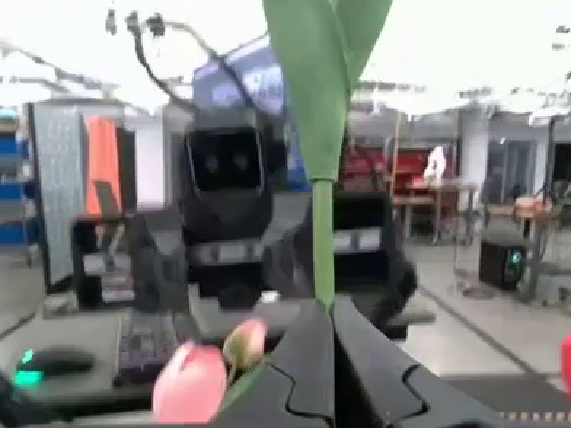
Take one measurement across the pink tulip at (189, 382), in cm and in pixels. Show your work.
Actual span ≈ 3.4 cm
Edge pixels: (155, 382), (226, 382)
Span in pixels = 226 − 155 = 71 px
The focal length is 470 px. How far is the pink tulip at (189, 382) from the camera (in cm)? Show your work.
Depth = focal length × actual span ÷ span in pixels = 470 × 3.4 ÷ 71 = 22.5 cm
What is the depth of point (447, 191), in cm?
492.2
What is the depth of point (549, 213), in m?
4.13
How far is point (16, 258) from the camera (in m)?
4.82
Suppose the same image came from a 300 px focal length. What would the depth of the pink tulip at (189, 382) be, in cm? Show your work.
Depth = focal length × actual span ÷ span in pixels = 300 × 3.4 ÷ 71 = 14.4 cm
